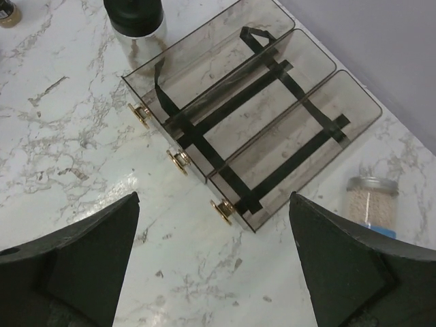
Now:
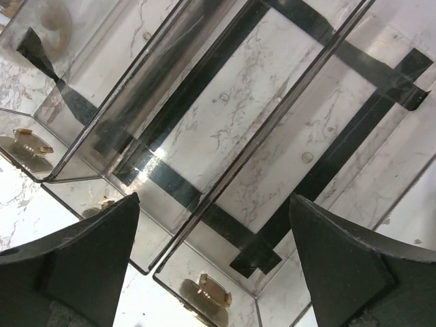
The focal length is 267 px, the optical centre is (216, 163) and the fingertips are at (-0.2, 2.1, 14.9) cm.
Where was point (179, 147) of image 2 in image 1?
[217, 135]
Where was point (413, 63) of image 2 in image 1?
[341, 120]
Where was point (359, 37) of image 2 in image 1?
[317, 103]
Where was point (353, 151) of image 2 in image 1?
[308, 156]
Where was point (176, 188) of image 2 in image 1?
[211, 156]
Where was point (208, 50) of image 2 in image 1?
[242, 91]
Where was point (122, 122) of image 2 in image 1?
[189, 116]
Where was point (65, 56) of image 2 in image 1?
[164, 74]
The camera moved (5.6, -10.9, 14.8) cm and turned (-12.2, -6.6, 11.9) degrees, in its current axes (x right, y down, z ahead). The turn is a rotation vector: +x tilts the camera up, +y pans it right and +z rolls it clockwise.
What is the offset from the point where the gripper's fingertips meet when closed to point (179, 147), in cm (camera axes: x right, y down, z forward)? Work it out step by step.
In image 1: (217, 135)
Lens distortion: small
Without the rotation = (217, 135) rotated by (12.2, 6.6, -11.9) degrees = (236, 72)
Disparity in y = 72 - 147 = -75 px
Pixels from centre = 72 - 163 = -91 px
Depth = (focal length * move down - pixels from centre * move ahead) / disparity = (267 * (-10.9) - (-91) * 14.8) / (-75) = (-2910.3 - (-1346.8)) / (-75) = -1563.5 / (-75) = 20.8 cm
Right of the camera = (x - centre x) * depth / focal length = (179 - 216) * 20.8 / 267 = -2.9 cm
Down from the camera = (y - centre y) * depth / focal length = (147 - 163) * 20.8 / 267 = -1.2 cm
From the fingertips = (right, down, depth) - fingertips = (-2.9, -1.2, 20.8) - (-0.2, 2.1, 14.9) = (-2.7, -3.3, 5.9) cm
Between the fingers? no
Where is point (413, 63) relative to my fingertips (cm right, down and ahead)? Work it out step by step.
In image 1: (341, 120)
Lens distortion: small
Without the rotation = (341, 120) rotated by (12.2, 6.6, -11.9) degrees = (372, 21)
Disparity in y = 21 - 63 = -42 px
Pixels from centre = 21 - 163 = -142 px
Depth = (focal length * move down - pixels from centre * move ahead) / disparity = (267 * (-10.9) - (-142) * 14.8) / (-42) = (-2910.3 - (-2101.6)) / (-42) = -808.7 / (-42) = 19.3 cm
Right of the camera ≈ 14.4 cm
Down from the camera ≈ -7.4 cm
From the fingertips = (right, down, depth) - fingertips = (14.4, -7.4, 19.3) - (-0.2, 2.1, 14.9) = (14.6, -9.5, 4.4) cm
Between the fingers? no
